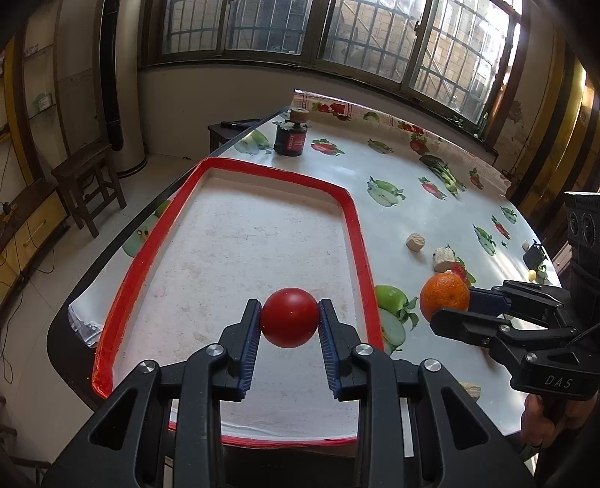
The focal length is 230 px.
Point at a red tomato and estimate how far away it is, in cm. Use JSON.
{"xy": [289, 317], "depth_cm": 10.8}
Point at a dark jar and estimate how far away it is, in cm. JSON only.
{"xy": [291, 137], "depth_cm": 39.5}
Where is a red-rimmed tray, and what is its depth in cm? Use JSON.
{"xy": [353, 210], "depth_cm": 29.2}
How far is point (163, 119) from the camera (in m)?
1.517
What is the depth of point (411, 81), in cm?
103.2
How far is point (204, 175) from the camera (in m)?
0.291
